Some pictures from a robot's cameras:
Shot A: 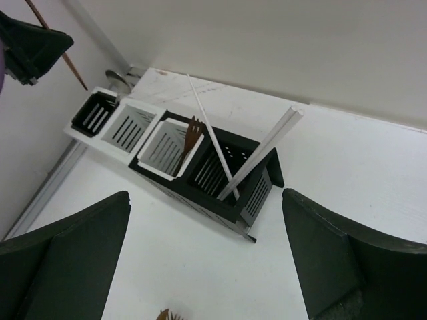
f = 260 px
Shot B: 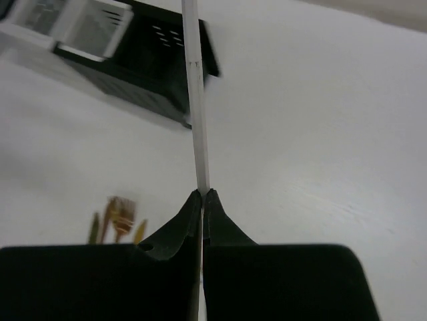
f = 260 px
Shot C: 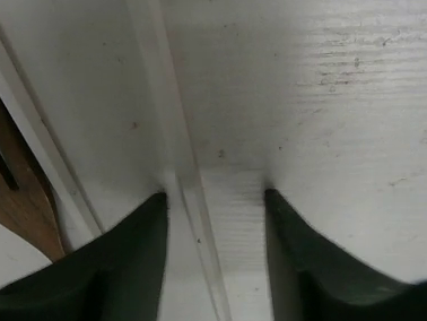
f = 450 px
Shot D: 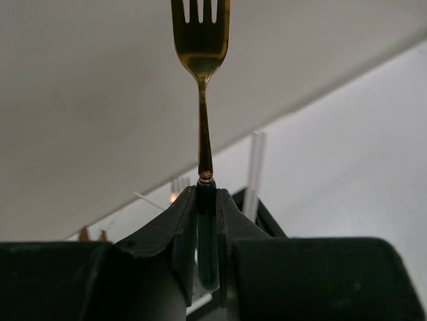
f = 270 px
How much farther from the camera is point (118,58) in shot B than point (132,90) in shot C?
20.7 cm
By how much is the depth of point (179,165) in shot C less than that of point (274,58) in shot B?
28.9 cm
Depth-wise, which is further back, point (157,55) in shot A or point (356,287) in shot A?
point (157,55) in shot A
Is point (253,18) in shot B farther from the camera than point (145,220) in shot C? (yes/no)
yes
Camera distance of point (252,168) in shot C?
approximately 14.3 cm
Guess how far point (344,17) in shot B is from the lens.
approximately 42.4 cm
